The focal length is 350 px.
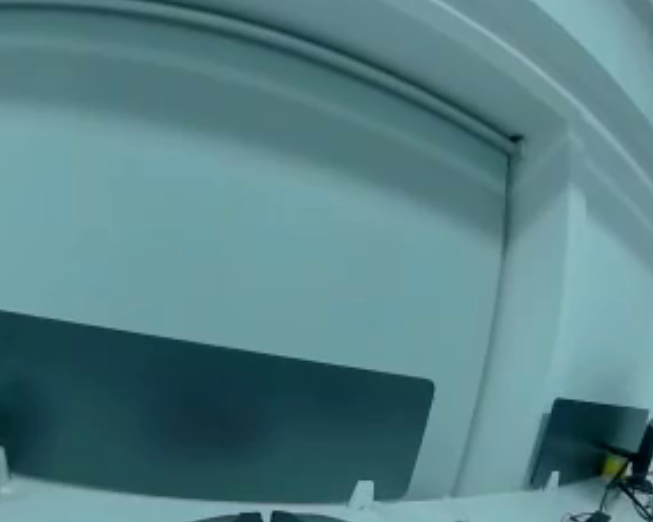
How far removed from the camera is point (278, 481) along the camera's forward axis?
1.622 feet

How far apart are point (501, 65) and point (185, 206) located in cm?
91.3

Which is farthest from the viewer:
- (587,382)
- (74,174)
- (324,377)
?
(587,382)

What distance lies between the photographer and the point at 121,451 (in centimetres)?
40.3

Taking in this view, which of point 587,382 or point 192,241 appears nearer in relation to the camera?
point 192,241

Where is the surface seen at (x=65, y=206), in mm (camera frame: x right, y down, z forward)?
(-554, -144, 642)

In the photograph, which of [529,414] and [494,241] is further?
[494,241]

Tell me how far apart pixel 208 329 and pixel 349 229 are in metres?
0.425

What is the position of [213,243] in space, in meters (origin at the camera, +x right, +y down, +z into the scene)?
(-0.249, -0.044, 0.761)

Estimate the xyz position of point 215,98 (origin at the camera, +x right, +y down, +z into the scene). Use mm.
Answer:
(-252, -403, 811)

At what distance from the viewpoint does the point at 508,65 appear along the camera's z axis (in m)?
0.931

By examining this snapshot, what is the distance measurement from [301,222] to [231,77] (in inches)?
16.02

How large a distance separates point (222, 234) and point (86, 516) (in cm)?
61.3

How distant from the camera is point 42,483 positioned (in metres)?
0.346

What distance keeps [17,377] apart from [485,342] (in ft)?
3.861

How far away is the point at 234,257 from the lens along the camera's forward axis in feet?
2.543

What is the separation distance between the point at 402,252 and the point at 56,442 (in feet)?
2.897

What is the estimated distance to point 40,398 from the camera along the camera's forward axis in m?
0.364

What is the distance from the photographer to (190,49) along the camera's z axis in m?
0.804

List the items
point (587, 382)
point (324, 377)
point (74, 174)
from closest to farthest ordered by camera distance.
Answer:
point (324, 377) < point (74, 174) < point (587, 382)

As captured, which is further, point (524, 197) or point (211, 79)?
point (524, 197)

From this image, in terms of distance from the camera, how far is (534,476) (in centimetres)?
76.6

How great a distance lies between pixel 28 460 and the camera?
342 millimetres
